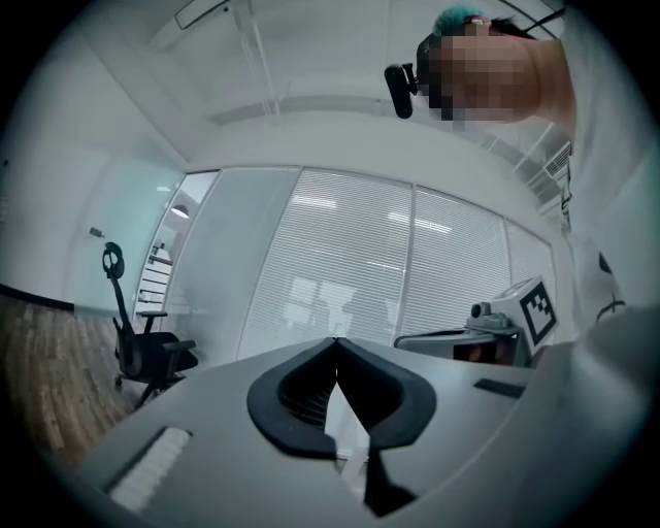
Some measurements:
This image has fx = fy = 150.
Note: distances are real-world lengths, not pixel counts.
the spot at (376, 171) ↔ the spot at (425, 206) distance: 1.8 feet
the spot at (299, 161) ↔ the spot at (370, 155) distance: 2.4 feet
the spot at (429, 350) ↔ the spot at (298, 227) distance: 4.2 feet
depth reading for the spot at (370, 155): 4.2 feet
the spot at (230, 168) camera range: 5.3 feet
